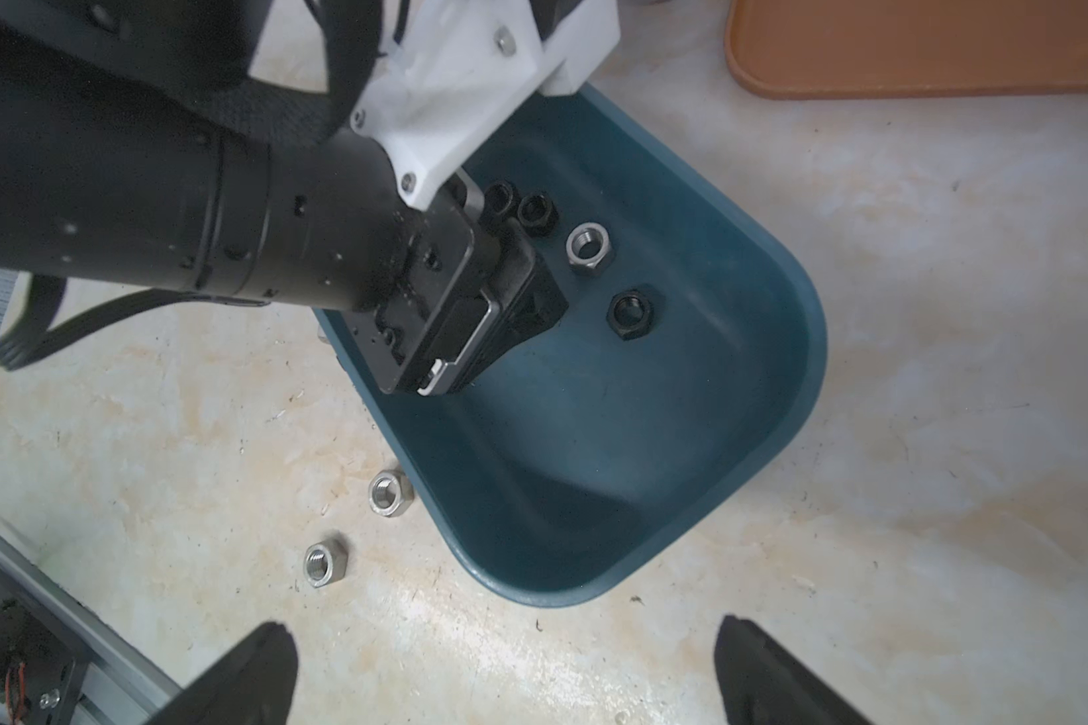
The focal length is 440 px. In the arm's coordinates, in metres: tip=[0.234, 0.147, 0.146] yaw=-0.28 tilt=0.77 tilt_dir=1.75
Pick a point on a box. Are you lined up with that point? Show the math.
Box: pixel (602, 447)
Where the gripper would land if lowered vertically: (586, 569)
Gap right in the picture ≈ -0.005 m (as if seen from straight overhead; perspective puts the point's pixel right of the landing spot)
Gap up in the picture ≈ 0.043 m
Picture right, in the arm's axes = (cos(yaw), sin(yaw)) = (cos(-0.28), sin(-0.28)) = (0.961, -0.276)
Picture up, in the arm's axes = (-sin(yaw), cos(yaw)) = (0.276, 0.961)
Move = gap right · picture right + gap up · picture up = -0.005 · (0.961, -0.276) + 0.043 · (0.276, 0.961) = (0.007, 0.043) m
New position = tip + move = (0.234, 0.147) + (0.007, 0.043) = (0.241, 0.190) m
Length of the move = √(0.007² + 0.043²) = 0.044 m
Lined up (within 0.02 m)? 0.044 ≥ 0.02, so no
